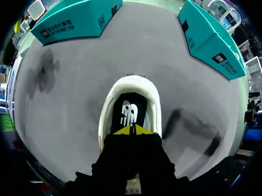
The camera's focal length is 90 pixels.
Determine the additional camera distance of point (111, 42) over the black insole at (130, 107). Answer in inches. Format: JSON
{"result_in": 2.9}

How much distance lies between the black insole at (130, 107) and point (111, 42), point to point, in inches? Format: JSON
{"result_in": 7.7}

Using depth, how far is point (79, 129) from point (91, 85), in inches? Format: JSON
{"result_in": 4.6}

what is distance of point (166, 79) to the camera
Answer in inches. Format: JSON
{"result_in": 8.3}

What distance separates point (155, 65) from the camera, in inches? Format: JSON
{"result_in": 8.4}

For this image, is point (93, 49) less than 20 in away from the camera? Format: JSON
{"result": true}

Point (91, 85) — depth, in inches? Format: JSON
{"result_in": 7.7}

